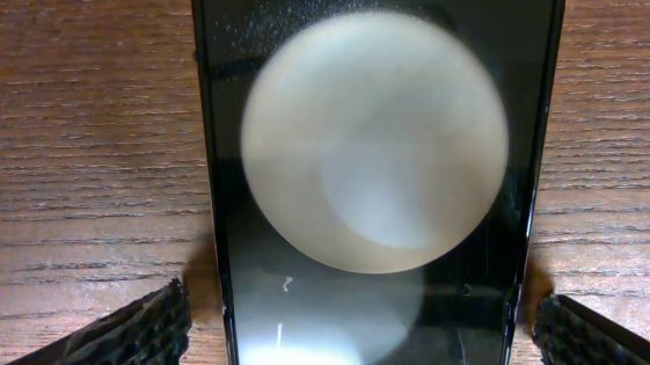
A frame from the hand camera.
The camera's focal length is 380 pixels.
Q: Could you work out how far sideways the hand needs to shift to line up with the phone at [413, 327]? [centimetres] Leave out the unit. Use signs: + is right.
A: 1.2
